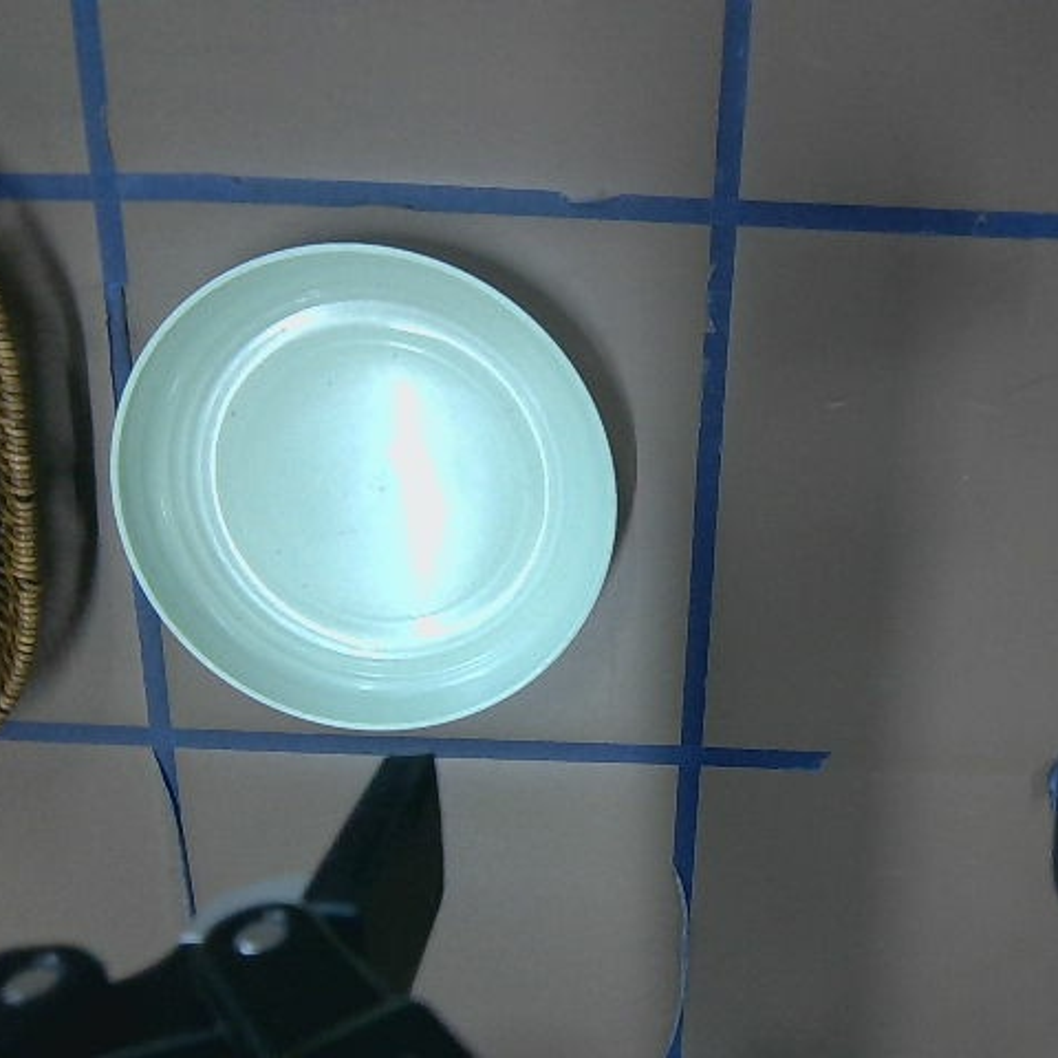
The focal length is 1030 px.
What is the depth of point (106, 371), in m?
0.416
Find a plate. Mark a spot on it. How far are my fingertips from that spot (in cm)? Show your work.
Where the fingertips would meet: pixel (745, 776), depth ≈ 15.9 cm
Plate: pixel (362, 474), depth ≈ 42.4 cm
Ahead = object depth - fingertip depth = 42.4 - 15.9 = 26.5 cm
Right of the fingertips ≈ -13.9 cm
Down from the fingertips ≈ -6.0 cm
Straight-line distance = sqrt(ahead^2 + right^2 + down^2) = sqrt(26.5^2 + (-13.9)^2 + (-6.0)^2) = 30.5 cm
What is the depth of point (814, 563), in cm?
44.3
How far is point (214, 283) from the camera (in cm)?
38.0
